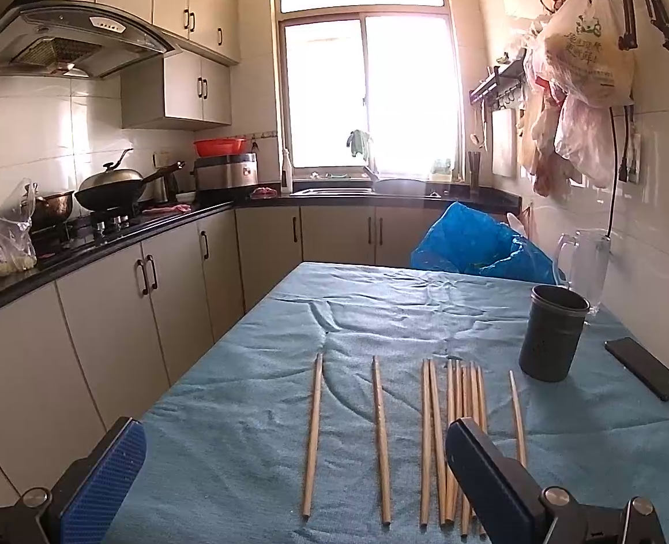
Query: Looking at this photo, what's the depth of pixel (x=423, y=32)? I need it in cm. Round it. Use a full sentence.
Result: The distance between the lens and pixel (x=423, y=32) is 190 cm.
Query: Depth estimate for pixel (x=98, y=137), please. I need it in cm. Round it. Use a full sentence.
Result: The picture puts pixel (x=98, y=137) at a depth of 139 cm.
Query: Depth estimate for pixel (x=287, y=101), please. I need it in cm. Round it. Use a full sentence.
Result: The depth of pixel (x=287, y=101) is 221 cm.
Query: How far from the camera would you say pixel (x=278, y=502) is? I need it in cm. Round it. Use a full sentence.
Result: Relative to the camera, pixel (x=278, y=502) sits at a depth of 22 cm.
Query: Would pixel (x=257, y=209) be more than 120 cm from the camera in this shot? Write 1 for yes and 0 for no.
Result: 1
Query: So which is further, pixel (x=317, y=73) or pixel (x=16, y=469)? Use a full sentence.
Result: Between pixel (x=317, y=73) and pixel (x=16, y=469), the one lying at greater depth is pixel (x=317, y=73).
